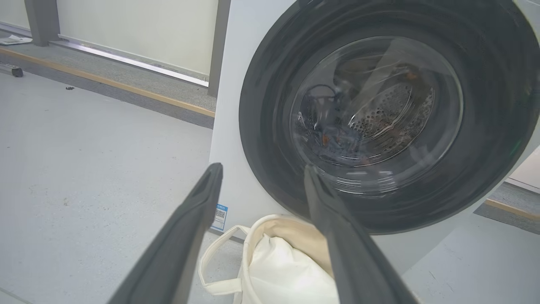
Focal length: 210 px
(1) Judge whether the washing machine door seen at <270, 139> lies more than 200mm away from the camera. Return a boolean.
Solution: true
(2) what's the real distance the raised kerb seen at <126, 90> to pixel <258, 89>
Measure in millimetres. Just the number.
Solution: 1055
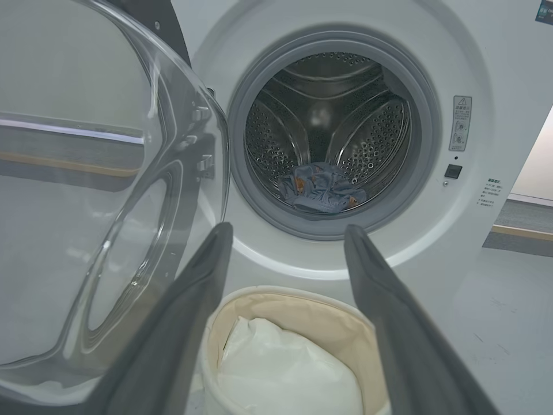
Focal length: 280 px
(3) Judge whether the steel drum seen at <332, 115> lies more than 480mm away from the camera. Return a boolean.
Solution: true
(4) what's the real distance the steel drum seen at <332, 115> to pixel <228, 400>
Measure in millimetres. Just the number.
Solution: 584
